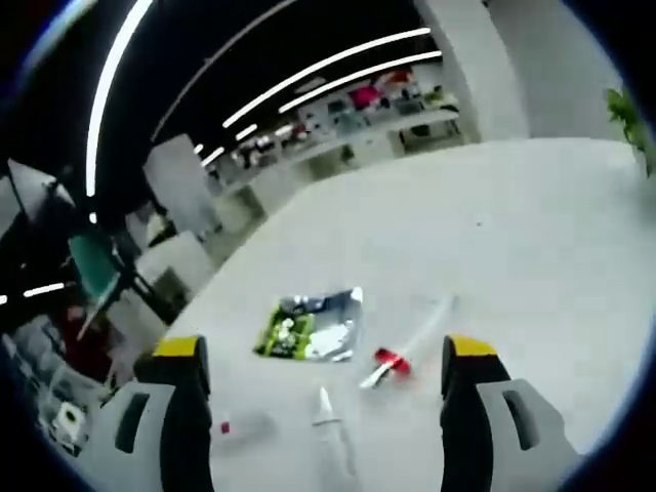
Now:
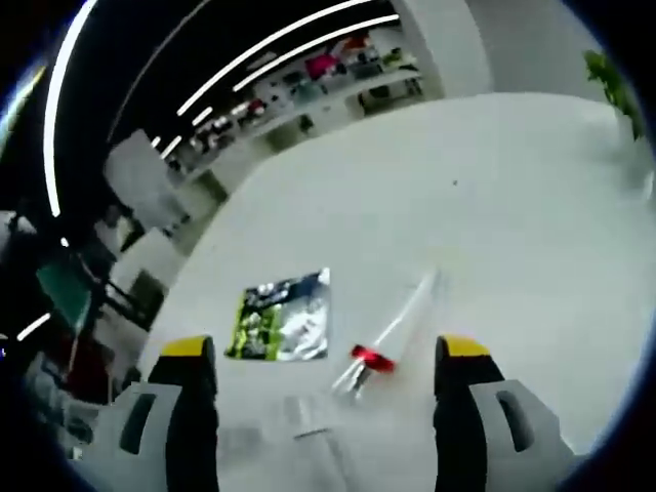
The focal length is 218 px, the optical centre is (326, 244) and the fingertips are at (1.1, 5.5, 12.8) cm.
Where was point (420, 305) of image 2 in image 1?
[441, 323]
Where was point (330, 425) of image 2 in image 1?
[345, 419]
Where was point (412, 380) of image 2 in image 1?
[427, 385]
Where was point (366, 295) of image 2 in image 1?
[394, 312]
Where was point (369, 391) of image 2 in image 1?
[387, 391]
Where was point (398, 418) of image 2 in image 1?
[410, 417]
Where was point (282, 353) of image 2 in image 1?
[310, 354]
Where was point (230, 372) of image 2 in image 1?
[256, 368]
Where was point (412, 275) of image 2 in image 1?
[436, 297]
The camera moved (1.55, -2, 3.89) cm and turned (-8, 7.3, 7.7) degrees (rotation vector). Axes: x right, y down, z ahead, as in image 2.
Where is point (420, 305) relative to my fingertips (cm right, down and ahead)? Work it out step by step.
Match in image 1: (441, 323)
Lens distortion: too large to triangulate
Depth: about 20.2 cm
Right of the camera: about 9.7 cm
Down from the camera: about 6.2 cm
Offset = (right, down, depth) - fingertips = (9.7, 6.2, 20.2) - (1.1, 5.5, 12.8) = (8.6, 0.7, 7.4) cm
Is that point where the fingertips would close? no
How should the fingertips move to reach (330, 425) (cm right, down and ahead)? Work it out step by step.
Match in image 1: (345, 419)
Lens distortion: too large to triangulate
Depth: about 15.3 cm
Right of the camera: about 0.4 cm
Down from the camera: about 17.1 cm
Offset = (right, down, depth) - fingertips = (0.4, 17.1, 15.3) - (1.1, 5.5, 12.8) = (-0.7, 11.6, 2.5) cm
Is that point where the fingertips would close? no
